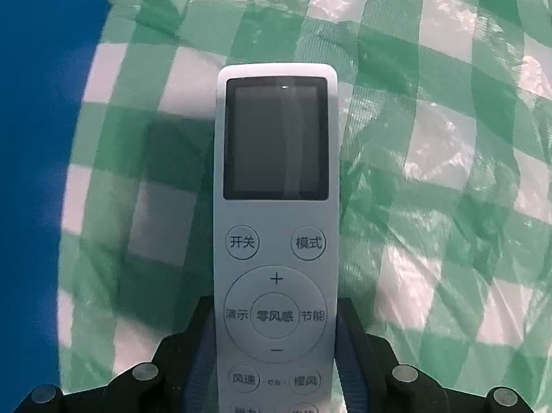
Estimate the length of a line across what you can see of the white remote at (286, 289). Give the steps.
True size ~ 3.7 cm
Opposite edges: (214, 289), (336, 290)
Apparent size = sqrt((336 - 214)**2 + (290 - 289)**2) = 122 px
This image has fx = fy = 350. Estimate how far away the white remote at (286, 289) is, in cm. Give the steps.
Distance from the camera = focal length * true size / apparent size = 350 * 3.7 / 122 = 10.6 cm
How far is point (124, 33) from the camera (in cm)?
13.1
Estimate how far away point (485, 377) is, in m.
0.122
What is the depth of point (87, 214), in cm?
13.5
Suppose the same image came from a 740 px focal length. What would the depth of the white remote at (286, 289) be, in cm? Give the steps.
Distance from the camera = focal length * true size / apparent size = 740 * 3.7 / 122 = 22.4 cm
